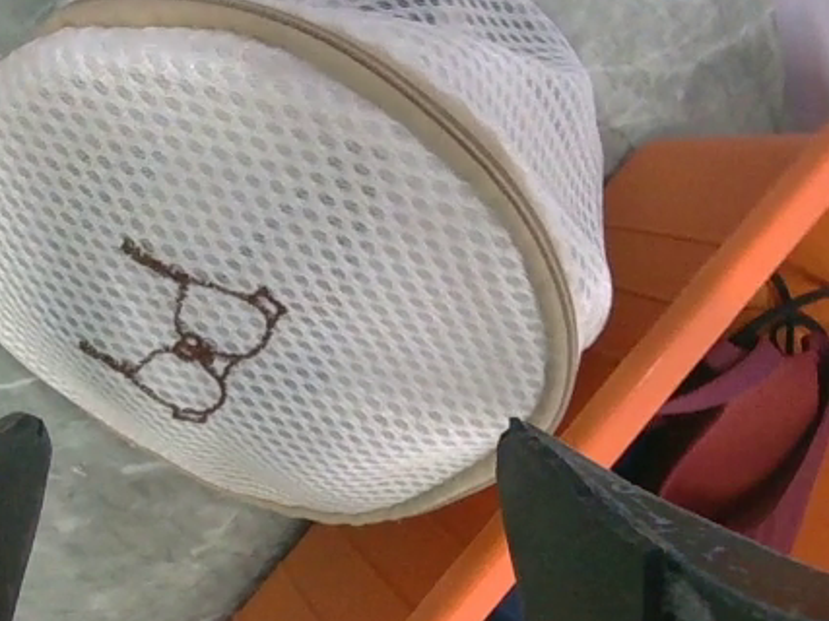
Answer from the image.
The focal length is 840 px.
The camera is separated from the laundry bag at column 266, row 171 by 6 inches.
